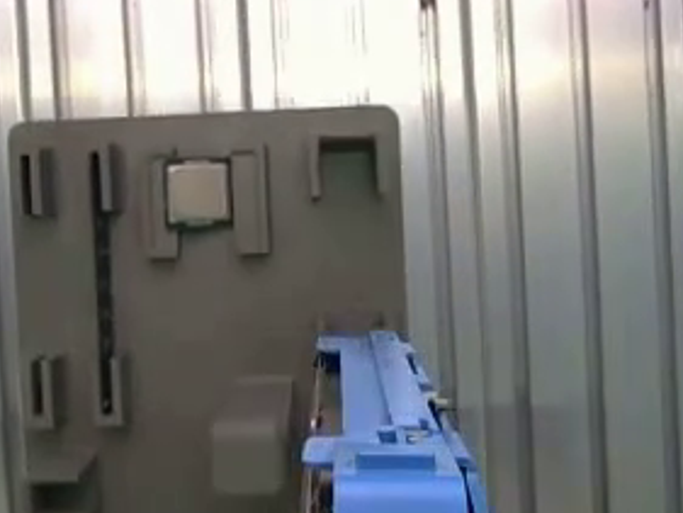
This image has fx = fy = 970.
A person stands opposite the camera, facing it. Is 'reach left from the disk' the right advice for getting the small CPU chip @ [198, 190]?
no
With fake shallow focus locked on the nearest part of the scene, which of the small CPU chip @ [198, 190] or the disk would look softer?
the small CPU chip
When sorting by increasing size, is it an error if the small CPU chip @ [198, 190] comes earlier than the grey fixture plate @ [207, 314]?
no
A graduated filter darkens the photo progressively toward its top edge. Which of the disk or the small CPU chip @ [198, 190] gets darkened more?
the small CPU chip
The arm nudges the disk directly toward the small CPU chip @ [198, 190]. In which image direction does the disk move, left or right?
left
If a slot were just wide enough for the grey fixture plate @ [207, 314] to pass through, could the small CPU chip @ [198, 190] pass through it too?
yes
